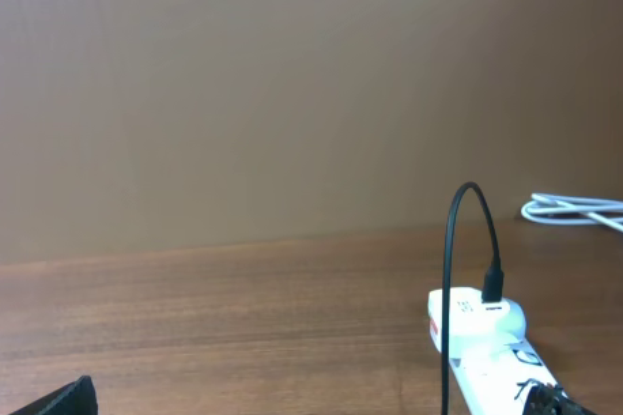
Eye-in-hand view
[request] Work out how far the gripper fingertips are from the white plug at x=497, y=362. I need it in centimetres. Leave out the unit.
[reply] 28.2
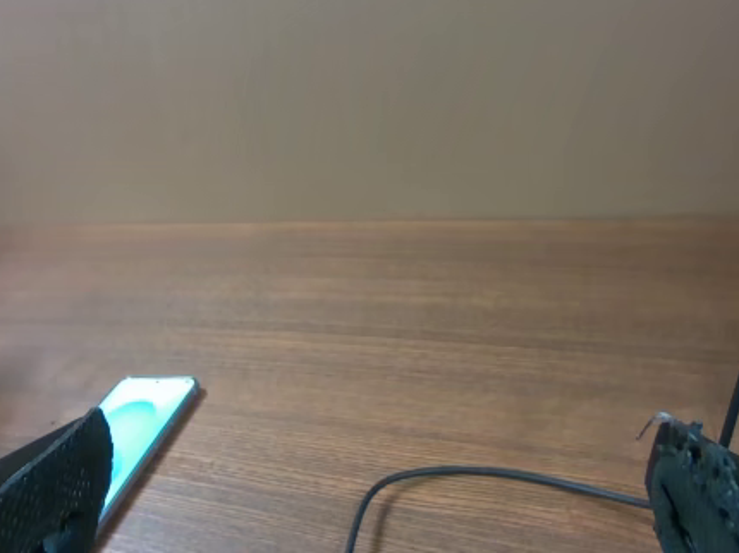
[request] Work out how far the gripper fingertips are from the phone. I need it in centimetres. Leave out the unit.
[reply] 35.5
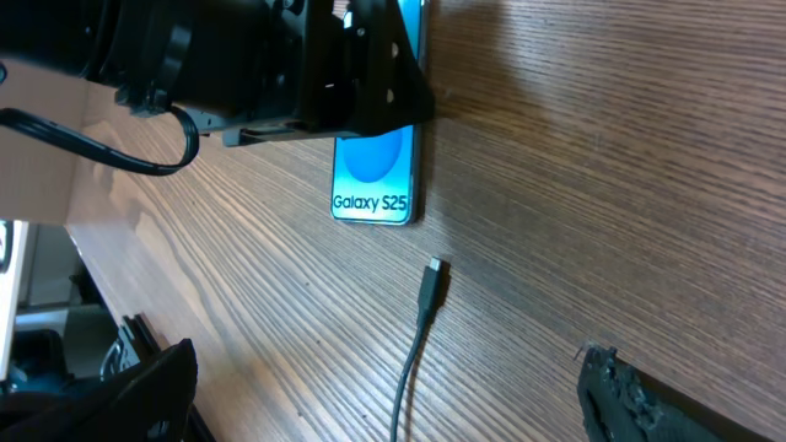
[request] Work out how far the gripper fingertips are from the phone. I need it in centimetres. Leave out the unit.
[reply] 16.9
